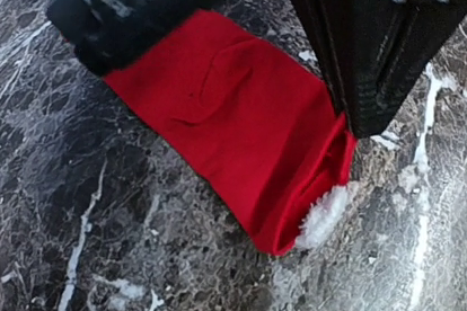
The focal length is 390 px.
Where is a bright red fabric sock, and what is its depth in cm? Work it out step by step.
Pixel: (247, 116)
Endpoints: (193, 167), (302, 67)
Span in pixels = sqrt((302 - 193)^2 + (167 - 67)^2) = 148 px
Real span ≈ 7.7 cm
Depth = focal length * real span / span in pixels = 390 * 7.7 / 148 = 20.3 cm
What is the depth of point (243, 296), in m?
0.168
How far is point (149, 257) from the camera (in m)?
0.183
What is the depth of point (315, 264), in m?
0.168
